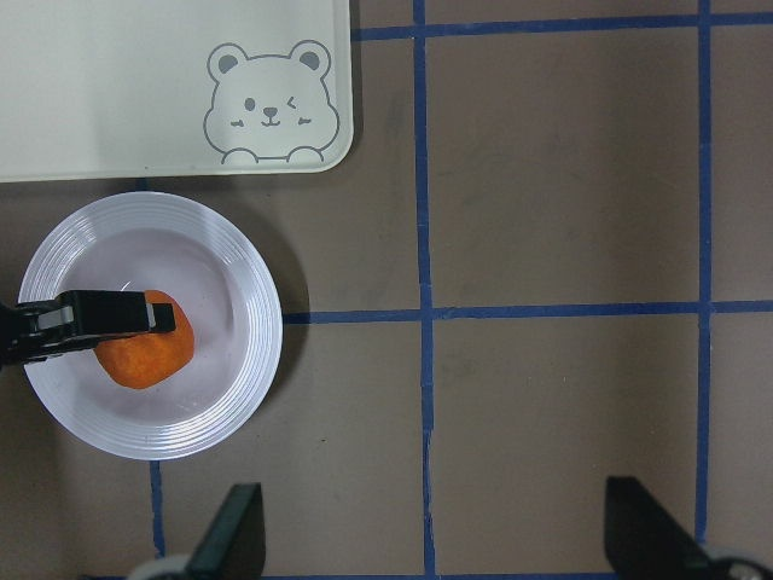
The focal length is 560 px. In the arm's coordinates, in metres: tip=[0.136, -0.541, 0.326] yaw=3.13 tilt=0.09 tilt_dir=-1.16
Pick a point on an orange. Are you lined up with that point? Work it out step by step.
Orange: at (138, 361)
Spot straight below the gripper: (419, 354)
Gap right in the picture ≈ -0.213 m
Gap up in the picture ≈ 0.006 m
Picture right, in the arm's axes = (cos(yaw), sin(yaw)) = (cos(3.13), sin(3.13)) = (-1.000, 0.012)
Picture up, in the arm's axes = (-sin(yaw), cos(yaw)) = (-0.012, -1.000)
Move = gap right × picture right + gap up × picture up = -0.213 × (-1.000, 0.012) + 0.006 × (-0.012, -1.000) = (0.213, -0.009) m
New position = tip + move = (0.136, -0.541) + (0.213, -0.009) = (0.349, -0.550) m
Length of the move = √(0.213² + (-0.009)²) = 0.213 m
Lined up (within 0.02 m)? 0.213 ≥ 0.02, so no
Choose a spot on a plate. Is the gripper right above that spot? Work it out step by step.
Plate: at (138, 241)
Spot straight below the gripper: (419, 354)
Gap right in the picture ≈ -0.232 m
Gap up in the picture ≈ 0.100 m
Picture right, in the arm's axes = (cos(yaw), sin(yaw)) = (cos(3.13), sin(3.13)) = (-1.000, 0.012)
Picture up, in the arm's axes = (-sin(yaw), cos(yaw)) = (-0.012, -1.000)
Move = gap right × picture right + gap up × picture up = -0.232 × (-1.000, 0.012) + 0.100 × (-0.012, -1.000) = (0.231, -0.103) m
New position = tip + move = (0.136, -0.541) + (0.231, -0.103) = (0.367, -0.644) m
Length of the move = √(0.231² + (-0.103)²) = 0.253 m
Lined up (within 0.02 m)? 0.253 ≥ 0.02, so no
